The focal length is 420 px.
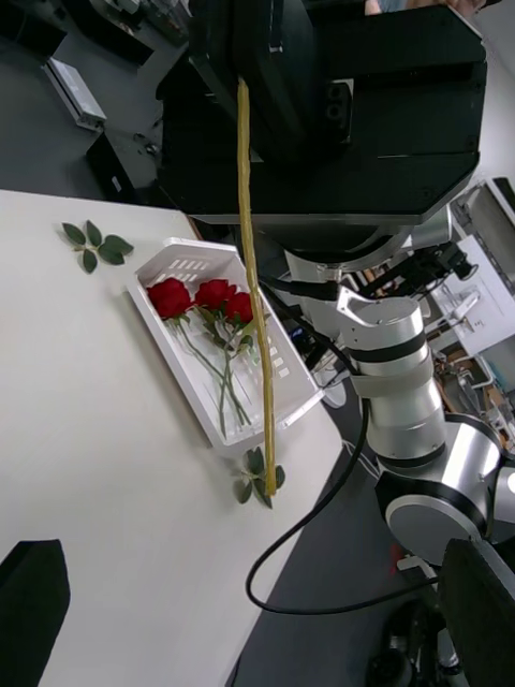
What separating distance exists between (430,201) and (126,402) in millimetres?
543

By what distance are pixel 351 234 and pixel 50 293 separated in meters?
0.524

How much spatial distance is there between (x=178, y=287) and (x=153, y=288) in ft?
0.145

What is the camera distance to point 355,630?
2042 millimetres

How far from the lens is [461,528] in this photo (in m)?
0.340

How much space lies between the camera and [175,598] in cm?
50.6

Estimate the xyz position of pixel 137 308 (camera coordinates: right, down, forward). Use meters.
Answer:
(-0.204, -0.061, 0.732)

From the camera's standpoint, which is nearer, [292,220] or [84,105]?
[292,220]

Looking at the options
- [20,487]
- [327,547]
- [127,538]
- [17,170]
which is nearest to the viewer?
[20,487]

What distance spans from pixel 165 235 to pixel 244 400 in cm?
41.4

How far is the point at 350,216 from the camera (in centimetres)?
15.0

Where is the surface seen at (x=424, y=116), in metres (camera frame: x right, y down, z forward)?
(0.056, -0.075, 0.137)

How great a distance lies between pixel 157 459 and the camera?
59.6 cm

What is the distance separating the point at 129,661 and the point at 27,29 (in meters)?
2.890

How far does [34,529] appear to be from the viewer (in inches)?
16.72

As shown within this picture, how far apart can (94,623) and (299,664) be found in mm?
1640

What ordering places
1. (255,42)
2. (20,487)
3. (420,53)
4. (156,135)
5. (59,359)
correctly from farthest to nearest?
(156,135)
(59,359)
(20,487)
(420,53)
(255,42)

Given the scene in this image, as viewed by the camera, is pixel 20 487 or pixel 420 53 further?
pixel 20 487

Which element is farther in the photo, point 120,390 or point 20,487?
point 120,390

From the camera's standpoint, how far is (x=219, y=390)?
77.3cm

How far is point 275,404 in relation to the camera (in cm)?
88.4

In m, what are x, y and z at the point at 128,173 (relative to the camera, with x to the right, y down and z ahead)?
(-0.648, -0.872, 2.140)

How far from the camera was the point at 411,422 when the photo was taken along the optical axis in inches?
13.96
